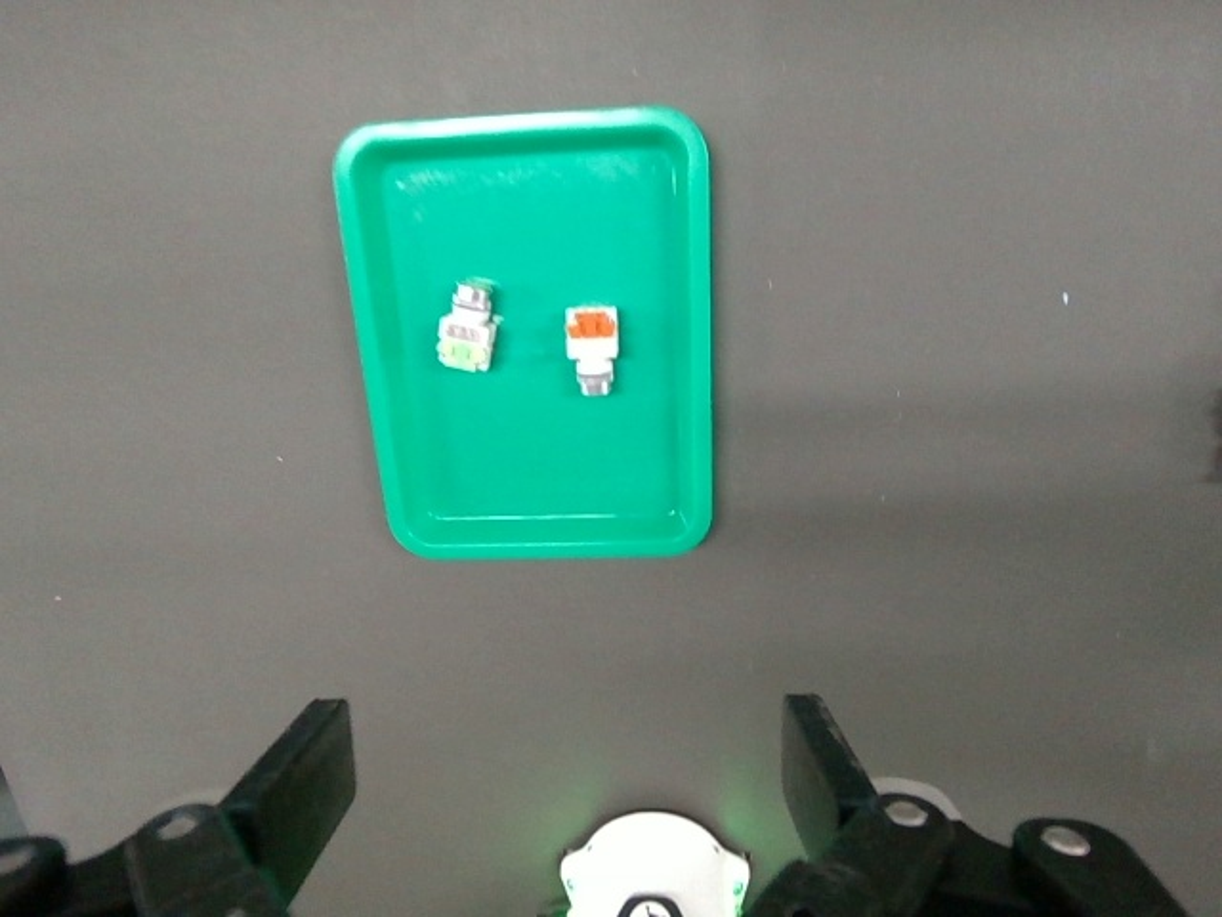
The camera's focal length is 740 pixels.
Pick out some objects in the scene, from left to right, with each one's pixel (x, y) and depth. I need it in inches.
1. small white connector: [466, 339]; 21.9 in
2. green plastic tray: [558, 211]; 21.5 in
3. small white connector: [592, 333]; 21.6 in

